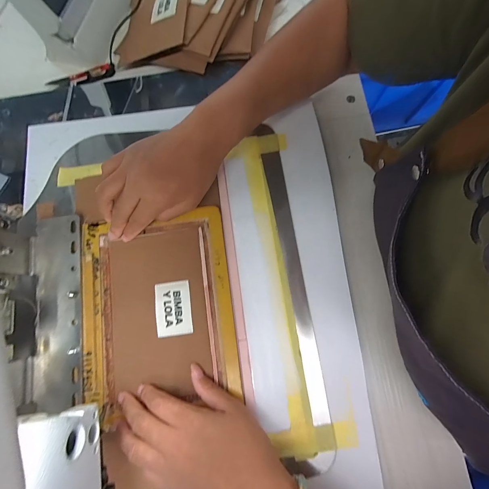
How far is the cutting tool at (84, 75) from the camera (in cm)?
37.9
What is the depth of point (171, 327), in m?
0.28
